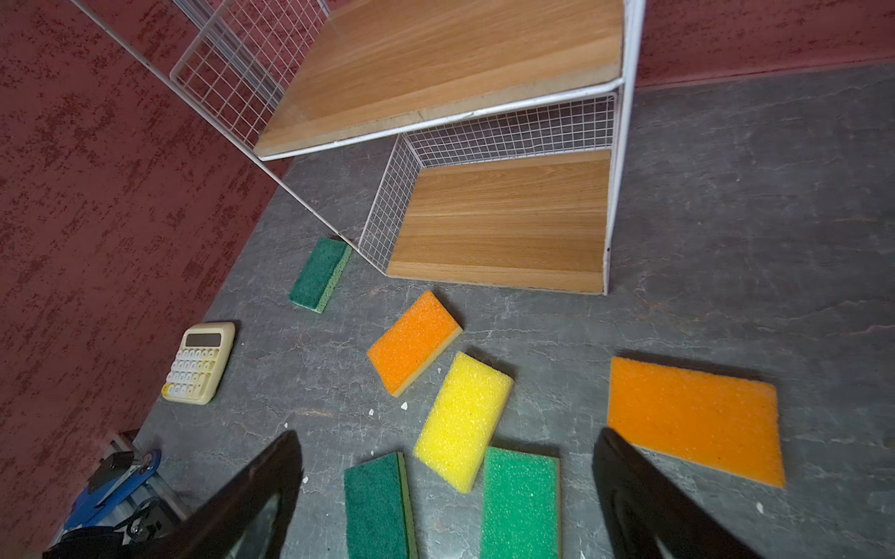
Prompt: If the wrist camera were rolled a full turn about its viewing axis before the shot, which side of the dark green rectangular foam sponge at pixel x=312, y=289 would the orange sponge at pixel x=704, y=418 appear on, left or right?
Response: right

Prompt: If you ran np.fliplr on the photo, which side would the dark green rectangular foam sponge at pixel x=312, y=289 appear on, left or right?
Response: right

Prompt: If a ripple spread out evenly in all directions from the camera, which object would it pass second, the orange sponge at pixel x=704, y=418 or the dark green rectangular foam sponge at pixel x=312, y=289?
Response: the dark green rectangular foam sponge

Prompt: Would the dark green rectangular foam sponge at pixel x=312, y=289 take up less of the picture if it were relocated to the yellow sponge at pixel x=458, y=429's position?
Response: no

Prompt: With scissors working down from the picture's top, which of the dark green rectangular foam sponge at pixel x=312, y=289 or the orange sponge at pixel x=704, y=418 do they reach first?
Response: the dark green rectangular foam sponge

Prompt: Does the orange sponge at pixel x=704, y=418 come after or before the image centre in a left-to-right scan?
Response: after

